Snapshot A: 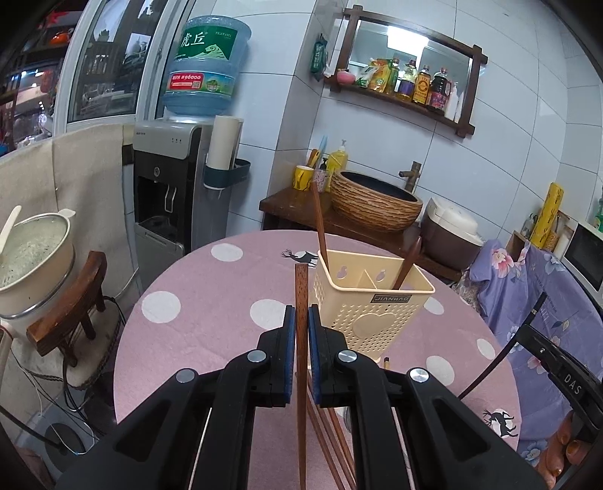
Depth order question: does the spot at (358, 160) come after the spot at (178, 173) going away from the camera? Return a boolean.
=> True
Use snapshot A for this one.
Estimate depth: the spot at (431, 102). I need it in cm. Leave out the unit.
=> 74.5
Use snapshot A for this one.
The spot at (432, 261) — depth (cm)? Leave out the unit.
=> 71.4
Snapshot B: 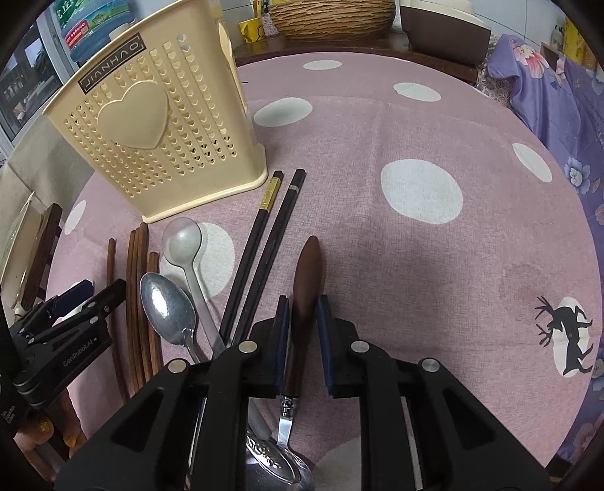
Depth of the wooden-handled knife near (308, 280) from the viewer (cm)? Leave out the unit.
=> 12.6
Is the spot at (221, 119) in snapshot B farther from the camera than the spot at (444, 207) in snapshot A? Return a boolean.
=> False
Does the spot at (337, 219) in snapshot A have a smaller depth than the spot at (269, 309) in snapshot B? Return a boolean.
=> False
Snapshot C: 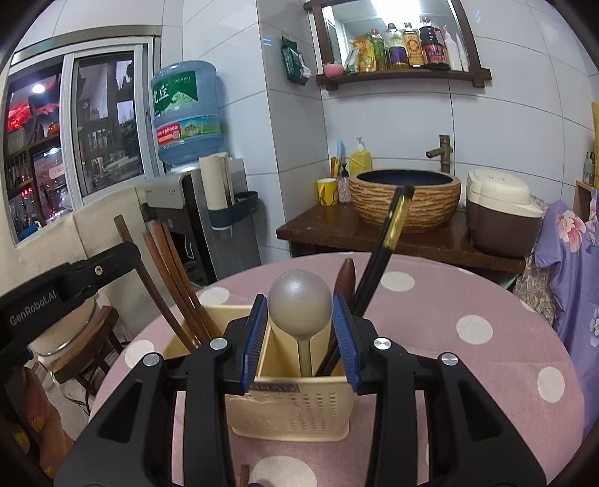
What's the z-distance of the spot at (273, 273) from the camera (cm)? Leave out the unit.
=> 52.1
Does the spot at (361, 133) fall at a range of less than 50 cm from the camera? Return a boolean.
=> False
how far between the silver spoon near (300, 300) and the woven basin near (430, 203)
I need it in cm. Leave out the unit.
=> 56.0
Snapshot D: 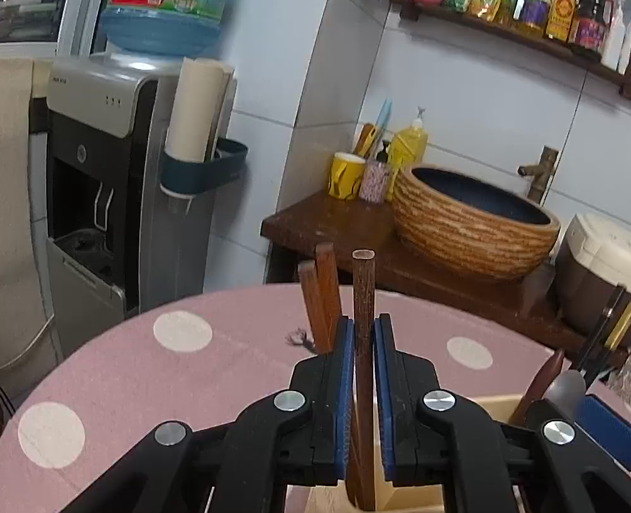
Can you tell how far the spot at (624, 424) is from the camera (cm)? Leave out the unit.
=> 13.2
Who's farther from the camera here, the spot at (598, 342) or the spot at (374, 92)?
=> spot at (374, 92)
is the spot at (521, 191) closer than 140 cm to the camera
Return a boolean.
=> True
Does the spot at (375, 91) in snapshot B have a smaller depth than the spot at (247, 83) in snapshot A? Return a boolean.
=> True
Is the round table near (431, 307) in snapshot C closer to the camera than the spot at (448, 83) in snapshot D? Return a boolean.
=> True
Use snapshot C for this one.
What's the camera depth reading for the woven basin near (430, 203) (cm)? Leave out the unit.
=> 53.3
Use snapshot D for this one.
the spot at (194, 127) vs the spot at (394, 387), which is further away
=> spot at (194, 127)
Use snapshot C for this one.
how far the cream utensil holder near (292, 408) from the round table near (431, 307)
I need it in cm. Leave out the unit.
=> 31.2
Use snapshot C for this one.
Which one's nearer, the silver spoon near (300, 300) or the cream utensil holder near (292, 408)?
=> silver spoon
